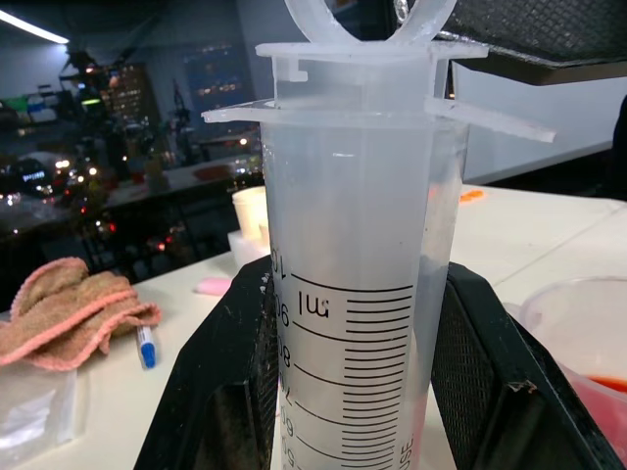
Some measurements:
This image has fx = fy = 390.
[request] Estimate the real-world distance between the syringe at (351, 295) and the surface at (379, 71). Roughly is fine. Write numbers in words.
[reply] Four centimetres.
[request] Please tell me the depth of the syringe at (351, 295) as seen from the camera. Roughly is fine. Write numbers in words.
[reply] Seven centimetres.
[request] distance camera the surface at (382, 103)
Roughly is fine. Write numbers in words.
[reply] Six centimetres.
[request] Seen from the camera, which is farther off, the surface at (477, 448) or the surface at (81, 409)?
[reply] The surface at (81, 409).
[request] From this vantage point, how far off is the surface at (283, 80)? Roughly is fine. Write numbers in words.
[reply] Seven centimetres.
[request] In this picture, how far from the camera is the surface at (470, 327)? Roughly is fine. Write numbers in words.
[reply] Seven centimetres.
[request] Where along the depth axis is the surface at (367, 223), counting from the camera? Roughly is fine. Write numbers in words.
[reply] Seven centimetres.
